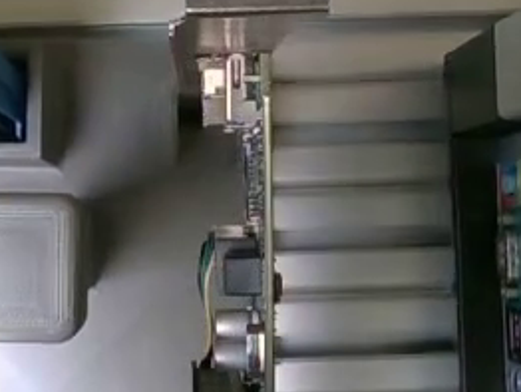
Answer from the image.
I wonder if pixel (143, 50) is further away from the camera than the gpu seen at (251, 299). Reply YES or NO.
YES.
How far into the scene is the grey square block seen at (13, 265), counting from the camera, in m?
Around 0.145m.
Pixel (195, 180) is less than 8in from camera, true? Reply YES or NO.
NO.
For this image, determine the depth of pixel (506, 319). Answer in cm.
Looks like 28.8cm.
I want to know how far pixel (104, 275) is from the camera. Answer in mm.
Looks like 286mm.
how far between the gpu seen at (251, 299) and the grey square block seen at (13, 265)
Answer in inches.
That's roughly 1.8in.
